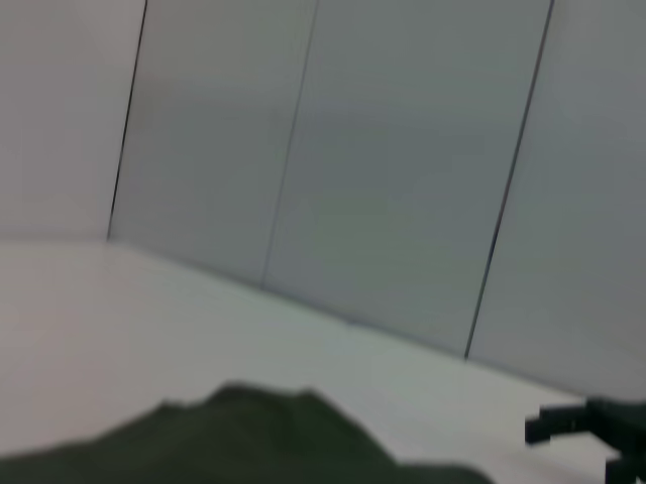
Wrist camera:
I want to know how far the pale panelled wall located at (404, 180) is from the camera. 94.1 centimetres
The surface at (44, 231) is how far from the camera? 112.1 centimetres
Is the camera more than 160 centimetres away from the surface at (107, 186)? no
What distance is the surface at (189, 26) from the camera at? 113.2 centimetres
